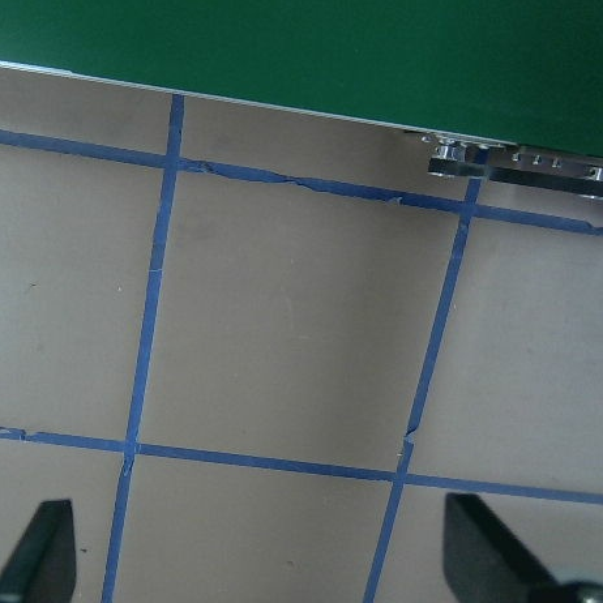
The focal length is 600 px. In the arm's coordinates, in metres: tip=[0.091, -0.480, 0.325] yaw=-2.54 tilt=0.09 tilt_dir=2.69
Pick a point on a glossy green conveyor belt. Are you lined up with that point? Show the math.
Glossy green conveyor belt: at (501, 58)
Spot straight below the gripper: (207, 291)
Error right in the image ≈ 0.188 m
Error up in the image ≈ 0.162 m
Image right, in the arm's axes = (cos(yaw), sin(yaw)) = (cos(-2.54), sin(-2.54)) = (-0.824, -0.566)
Image up, in the arm's axes = (-sin(yaw), cos(yaw)) = (0.566, -0.824)
Move = error right × image right + error up × image up = 0.188 × (-0.824, -0.566) + 0.162 × (0.566, -0.824) = (-0.063, -0.240) m
Target = tip + move = (0.091, -0.480) + (-0.063, -0.240) = (0.028, -0.720) m
Distance to move = √((-0.063)² + (-0.240)²) = 0.248 m
Lined up (within 0.02 m)? 0.248 ≥ 0.02, so no
